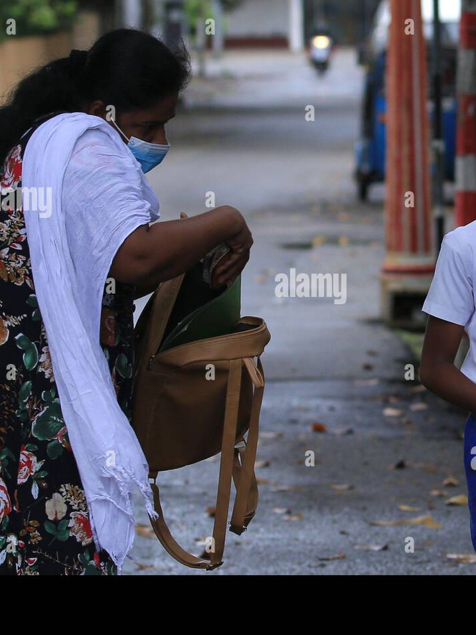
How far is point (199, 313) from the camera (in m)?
6.30
